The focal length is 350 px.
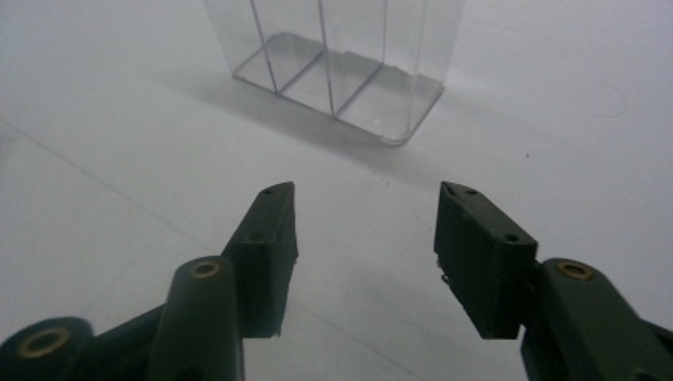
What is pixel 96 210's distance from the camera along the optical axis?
6.87 inches

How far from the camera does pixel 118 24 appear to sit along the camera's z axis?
279 millimetres

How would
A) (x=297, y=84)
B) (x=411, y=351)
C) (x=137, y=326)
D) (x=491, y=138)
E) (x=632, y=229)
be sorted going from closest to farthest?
(x=137, y=326) → (x=411, y=351) → (x=632, y=229) → (x=491, y=138) → (x=297, y=84)

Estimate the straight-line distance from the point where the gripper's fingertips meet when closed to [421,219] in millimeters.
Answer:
56

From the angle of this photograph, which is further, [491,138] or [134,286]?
[491,138]

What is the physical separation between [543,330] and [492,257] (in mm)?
16

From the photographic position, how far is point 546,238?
14.9 centimetres

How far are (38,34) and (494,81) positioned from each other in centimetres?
35.2

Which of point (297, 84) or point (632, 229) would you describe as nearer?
point (632, 229)

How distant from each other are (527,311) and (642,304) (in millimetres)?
100

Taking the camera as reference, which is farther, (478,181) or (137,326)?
(478,181)

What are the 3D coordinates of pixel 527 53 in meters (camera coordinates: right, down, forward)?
(0.123, -0.088, 0.220)

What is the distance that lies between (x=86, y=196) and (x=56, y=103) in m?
0.09

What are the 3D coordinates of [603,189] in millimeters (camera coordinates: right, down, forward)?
(126, 0, 160)

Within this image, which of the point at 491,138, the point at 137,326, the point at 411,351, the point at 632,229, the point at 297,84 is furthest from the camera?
the point at 297,84

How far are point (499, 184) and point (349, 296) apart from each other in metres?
0.09

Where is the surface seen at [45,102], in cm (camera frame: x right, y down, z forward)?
(-19.4, -5.9, 22.9)

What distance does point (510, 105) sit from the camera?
195 mm

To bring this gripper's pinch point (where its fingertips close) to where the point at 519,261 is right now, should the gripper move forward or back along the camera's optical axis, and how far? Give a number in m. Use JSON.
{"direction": "back", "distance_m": 0.042}

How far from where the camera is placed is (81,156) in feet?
0.65

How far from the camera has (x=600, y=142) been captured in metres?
0.18

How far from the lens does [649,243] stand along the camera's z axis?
0.14m

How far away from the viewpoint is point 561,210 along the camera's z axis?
0.512 ft

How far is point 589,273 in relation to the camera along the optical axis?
6.5 cm

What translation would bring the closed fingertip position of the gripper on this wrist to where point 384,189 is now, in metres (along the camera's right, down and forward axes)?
(0.015, -0.007, 0.057)

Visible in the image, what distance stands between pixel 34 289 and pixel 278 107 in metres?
0.15

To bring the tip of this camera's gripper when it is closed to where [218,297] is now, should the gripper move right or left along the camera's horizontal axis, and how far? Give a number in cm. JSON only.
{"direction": "left", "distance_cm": 2.9}
